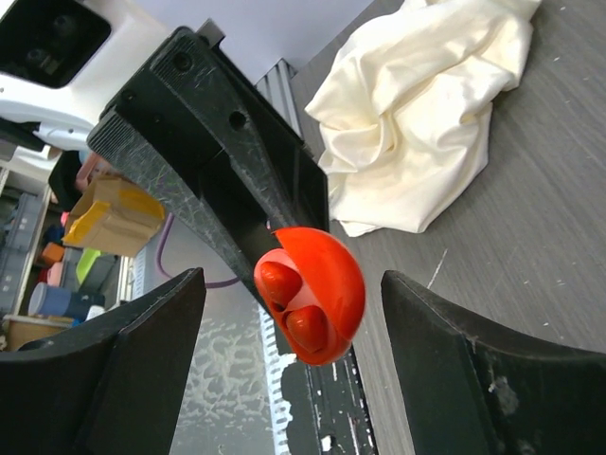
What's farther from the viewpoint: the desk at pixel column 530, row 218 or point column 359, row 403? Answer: Point column 359, row 403, I'd say.
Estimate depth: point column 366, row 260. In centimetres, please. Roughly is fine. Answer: 41 cm.
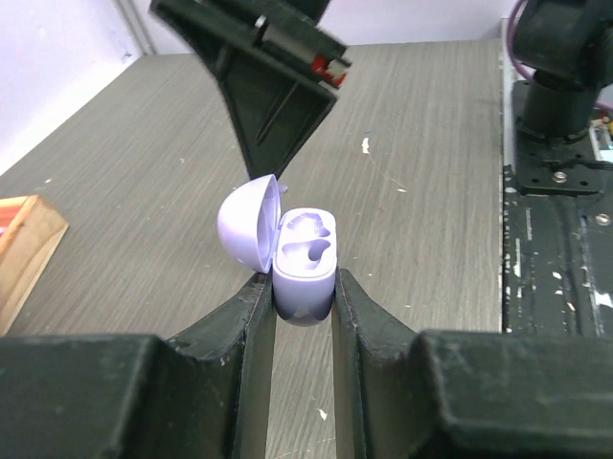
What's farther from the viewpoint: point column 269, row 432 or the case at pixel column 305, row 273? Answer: Point column 269, row 432, I'd say.
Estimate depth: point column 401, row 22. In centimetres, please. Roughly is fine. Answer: 64 cm.
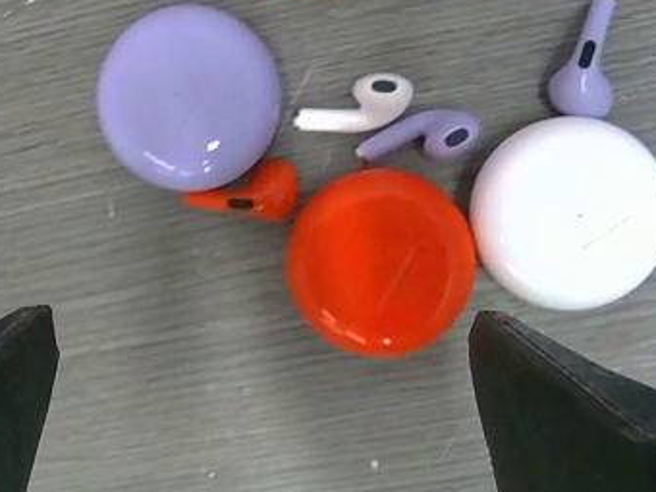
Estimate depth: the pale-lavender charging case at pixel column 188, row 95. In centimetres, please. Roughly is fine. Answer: 19 cm.
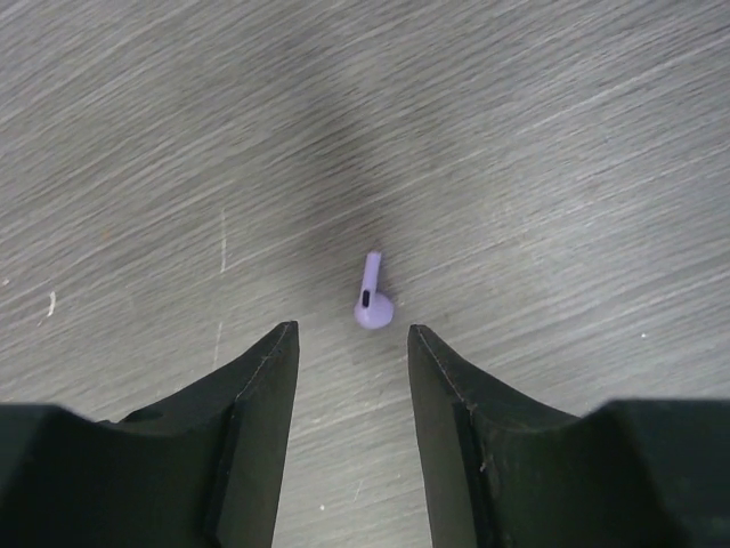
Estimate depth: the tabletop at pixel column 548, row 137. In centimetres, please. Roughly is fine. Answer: 18 cm.
